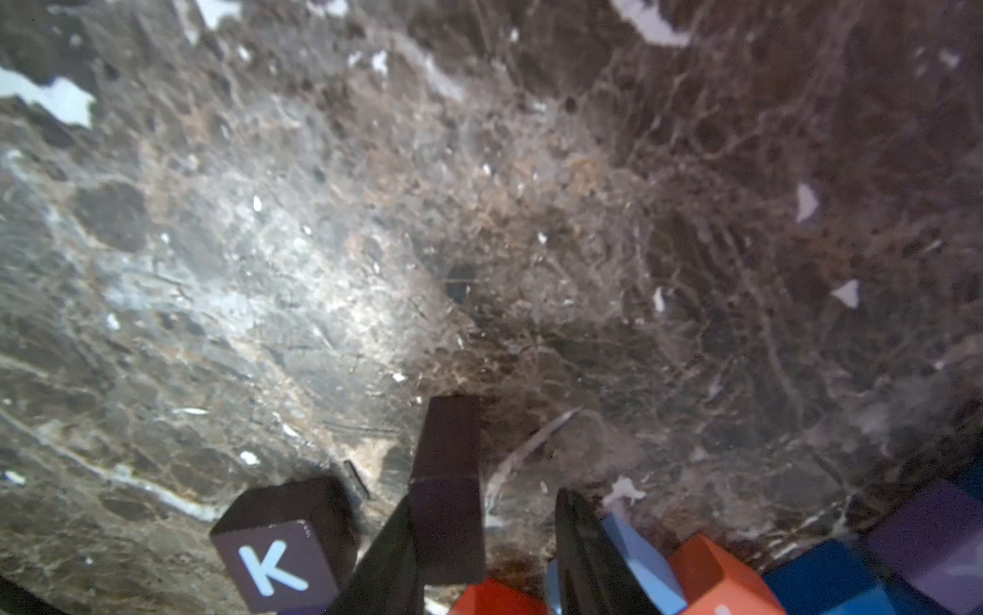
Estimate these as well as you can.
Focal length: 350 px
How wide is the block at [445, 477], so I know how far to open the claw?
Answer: Around 0.015 m
